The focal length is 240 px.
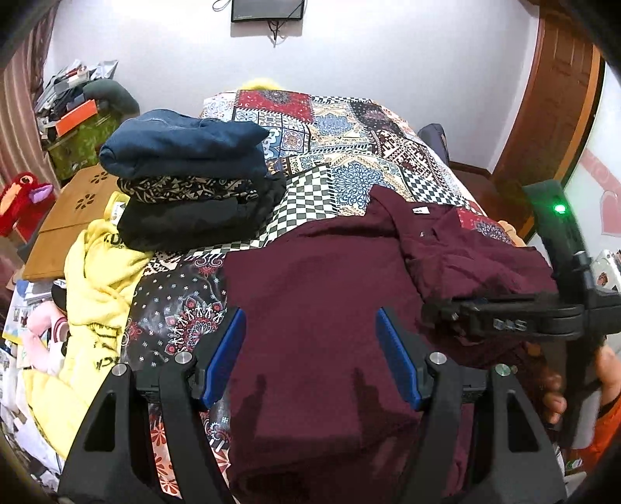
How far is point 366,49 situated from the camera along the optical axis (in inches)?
42.71

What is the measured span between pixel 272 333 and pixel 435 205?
374mm

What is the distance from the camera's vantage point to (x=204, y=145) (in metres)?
0.263

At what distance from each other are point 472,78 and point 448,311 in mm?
2076

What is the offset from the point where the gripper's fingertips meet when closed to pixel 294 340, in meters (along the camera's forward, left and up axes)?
(0.077, 0.015, -0.048)

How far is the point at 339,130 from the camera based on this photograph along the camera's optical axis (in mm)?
661

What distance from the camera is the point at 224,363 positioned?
0.079 metres

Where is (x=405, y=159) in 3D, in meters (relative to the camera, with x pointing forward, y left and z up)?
(0.620, -0.272, 0.265)

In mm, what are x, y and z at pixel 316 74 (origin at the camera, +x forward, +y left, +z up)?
(1221, -34, 1125)

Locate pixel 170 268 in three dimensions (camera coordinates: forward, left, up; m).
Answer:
(0.314, 0.212, -0.027)

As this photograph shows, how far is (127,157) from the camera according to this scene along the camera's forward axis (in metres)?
0.217

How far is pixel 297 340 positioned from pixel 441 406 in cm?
16.9

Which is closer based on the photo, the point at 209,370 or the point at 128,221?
the point at 209,370

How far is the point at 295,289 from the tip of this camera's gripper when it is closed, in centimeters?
12.5

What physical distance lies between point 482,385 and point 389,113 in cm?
97.1

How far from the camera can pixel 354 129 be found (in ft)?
2.122

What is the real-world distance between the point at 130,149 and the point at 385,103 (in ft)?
5.539

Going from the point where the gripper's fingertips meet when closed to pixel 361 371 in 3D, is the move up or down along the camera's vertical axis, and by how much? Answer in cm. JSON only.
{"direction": "down", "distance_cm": 6.7}

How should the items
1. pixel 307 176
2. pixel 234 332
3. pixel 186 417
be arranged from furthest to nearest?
pixel 307 176 > pixel 234 332 > pixel 186 417

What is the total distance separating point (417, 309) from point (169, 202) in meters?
0.355

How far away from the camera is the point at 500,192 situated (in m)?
1.743

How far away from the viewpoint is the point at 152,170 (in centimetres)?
24.9

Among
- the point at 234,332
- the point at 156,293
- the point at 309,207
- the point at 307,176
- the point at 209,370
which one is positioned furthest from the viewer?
the point at 307,176

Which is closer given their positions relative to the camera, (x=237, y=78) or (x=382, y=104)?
(x=237, y=78)

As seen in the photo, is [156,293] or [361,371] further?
[156,293]

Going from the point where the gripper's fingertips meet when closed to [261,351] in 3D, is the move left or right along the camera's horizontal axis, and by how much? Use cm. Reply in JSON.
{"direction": "left", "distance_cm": 4.5}

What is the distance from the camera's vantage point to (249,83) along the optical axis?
1204 mm
